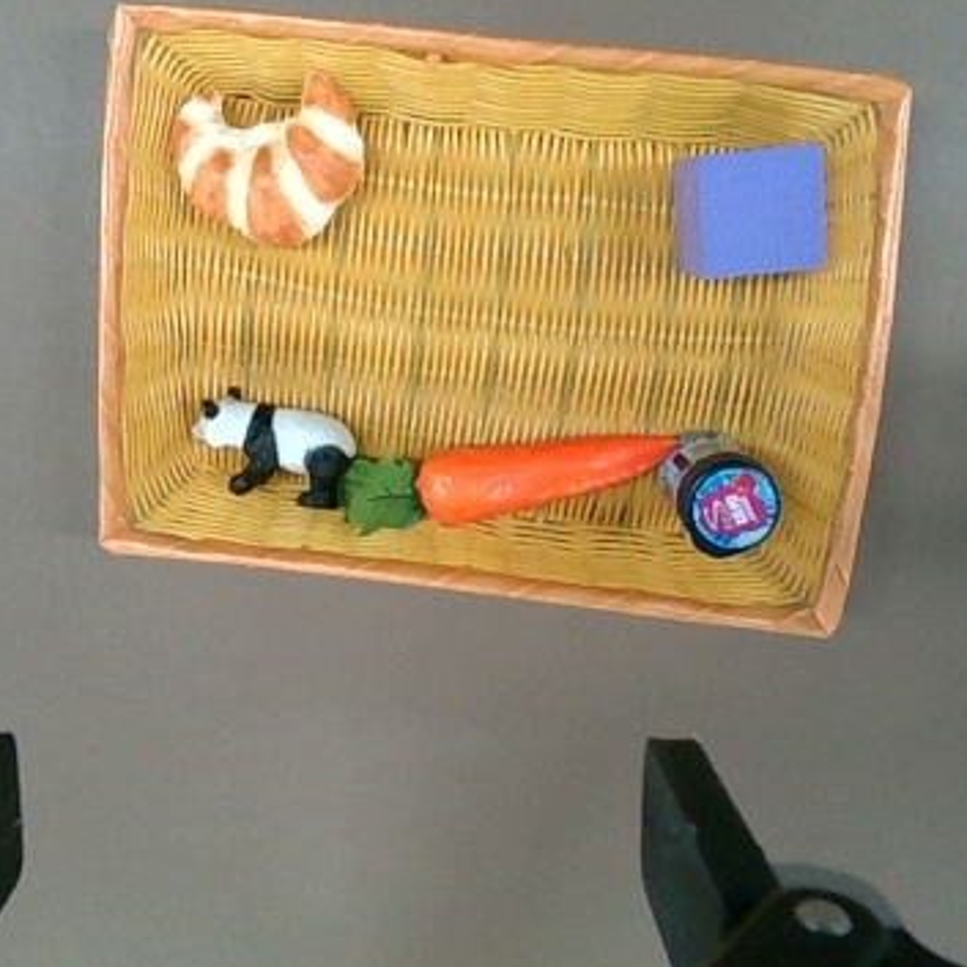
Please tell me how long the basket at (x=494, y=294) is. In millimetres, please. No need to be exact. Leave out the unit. 400
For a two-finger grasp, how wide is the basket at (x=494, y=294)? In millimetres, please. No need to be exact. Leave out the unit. 282
